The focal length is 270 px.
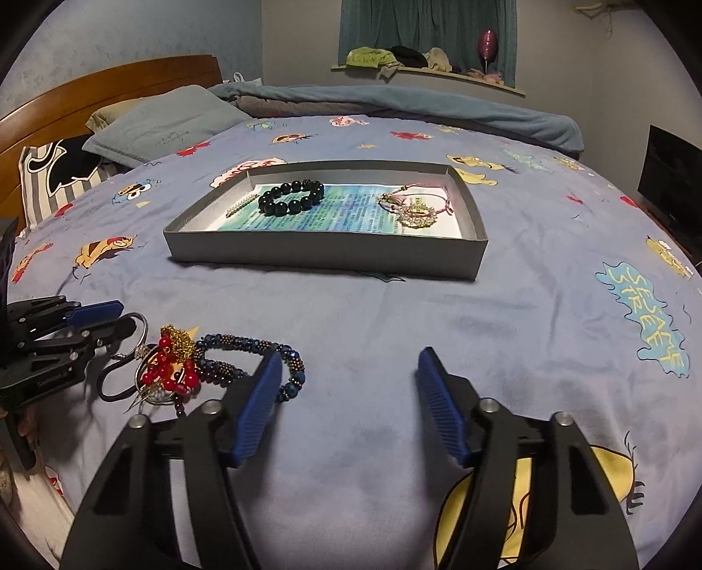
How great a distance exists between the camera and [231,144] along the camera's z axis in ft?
2.14

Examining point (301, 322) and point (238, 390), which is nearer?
point (238, 390)

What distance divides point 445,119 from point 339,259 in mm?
1062

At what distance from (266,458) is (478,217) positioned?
0.732 feet

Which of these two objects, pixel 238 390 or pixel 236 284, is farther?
pixel 236 284

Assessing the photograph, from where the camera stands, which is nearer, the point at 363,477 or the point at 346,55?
the point at 363,477

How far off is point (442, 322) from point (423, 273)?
4.9cm

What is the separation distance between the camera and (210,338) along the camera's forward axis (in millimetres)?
155

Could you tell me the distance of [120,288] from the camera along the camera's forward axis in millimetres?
194

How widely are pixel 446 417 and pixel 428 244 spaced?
0.13 metres

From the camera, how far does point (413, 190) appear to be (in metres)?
0.32

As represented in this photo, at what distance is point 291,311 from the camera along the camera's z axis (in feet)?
0.57

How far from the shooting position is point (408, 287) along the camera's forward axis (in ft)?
0.61

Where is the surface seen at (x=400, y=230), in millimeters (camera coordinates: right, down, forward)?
(51, -55, 252)

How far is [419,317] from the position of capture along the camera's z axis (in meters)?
0.16

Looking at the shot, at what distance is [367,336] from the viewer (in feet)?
0.51

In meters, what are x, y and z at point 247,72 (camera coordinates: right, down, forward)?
(-0.829, -1.779, 1.585)
